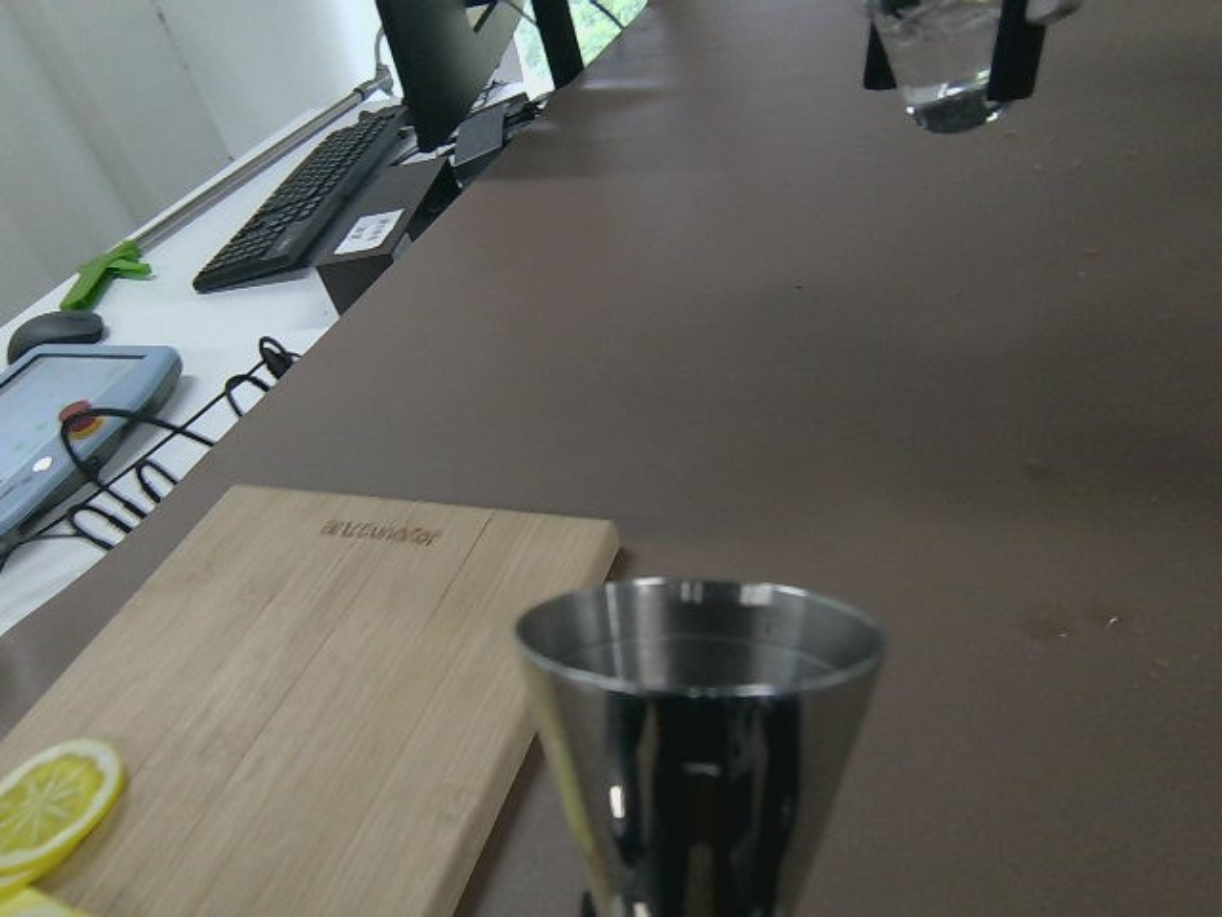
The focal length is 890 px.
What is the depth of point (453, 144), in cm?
110.4
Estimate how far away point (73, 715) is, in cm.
39.5
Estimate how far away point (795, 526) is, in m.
0.407
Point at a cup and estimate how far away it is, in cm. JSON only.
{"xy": [697, 705], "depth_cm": 10.0}
